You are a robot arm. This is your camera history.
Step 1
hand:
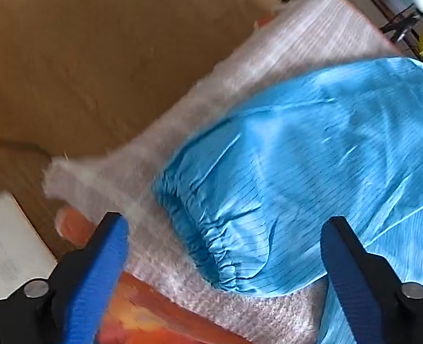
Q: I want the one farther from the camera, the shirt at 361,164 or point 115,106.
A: point 115,106
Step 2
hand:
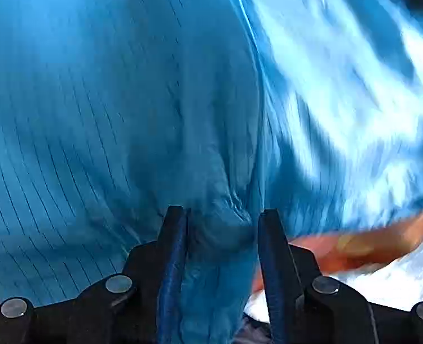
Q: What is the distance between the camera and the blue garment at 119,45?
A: 13.6 cm
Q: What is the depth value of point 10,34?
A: 10.9 cm
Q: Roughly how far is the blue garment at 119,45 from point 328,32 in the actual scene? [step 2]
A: 15.0 cm
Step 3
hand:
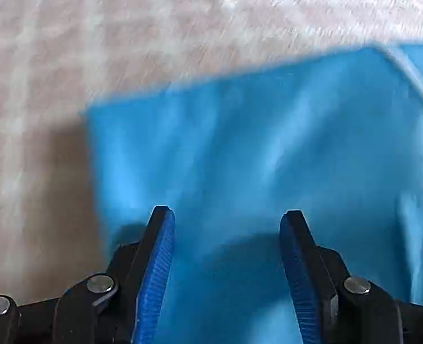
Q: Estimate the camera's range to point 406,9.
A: 26.8 cm
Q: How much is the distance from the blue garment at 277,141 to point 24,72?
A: 15.2 cm
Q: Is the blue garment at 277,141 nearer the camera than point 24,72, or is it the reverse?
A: the blue garment at 277,141
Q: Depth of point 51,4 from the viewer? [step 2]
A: 12.5 cm
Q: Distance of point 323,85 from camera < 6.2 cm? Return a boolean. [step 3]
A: false
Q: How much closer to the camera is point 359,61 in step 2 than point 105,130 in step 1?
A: 31.1 cm
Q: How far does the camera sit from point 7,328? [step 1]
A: 5.9 cm
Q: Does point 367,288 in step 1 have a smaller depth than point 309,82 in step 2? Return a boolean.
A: true
